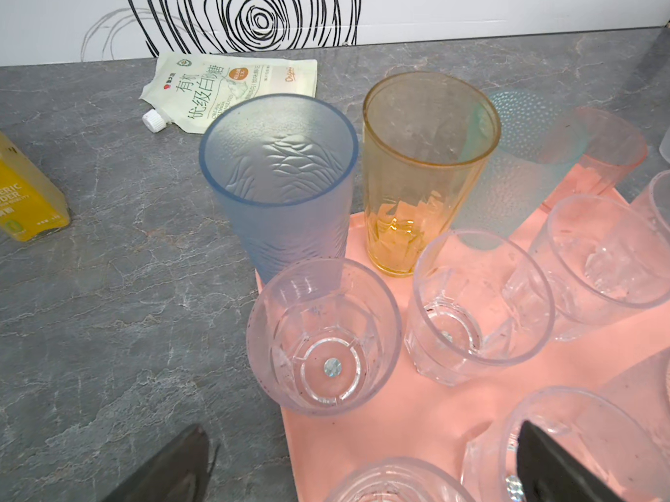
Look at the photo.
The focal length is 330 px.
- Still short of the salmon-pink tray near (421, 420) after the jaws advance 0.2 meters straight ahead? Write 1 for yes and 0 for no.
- 0
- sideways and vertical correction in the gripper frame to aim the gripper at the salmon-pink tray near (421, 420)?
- 0.044 meters to the right, 0.125 meters down.
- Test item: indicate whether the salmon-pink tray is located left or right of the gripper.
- Right.
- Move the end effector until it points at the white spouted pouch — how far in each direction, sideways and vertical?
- 0.197 meters to the left, 0.076 meters up.
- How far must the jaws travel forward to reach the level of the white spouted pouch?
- 0.385 meters.
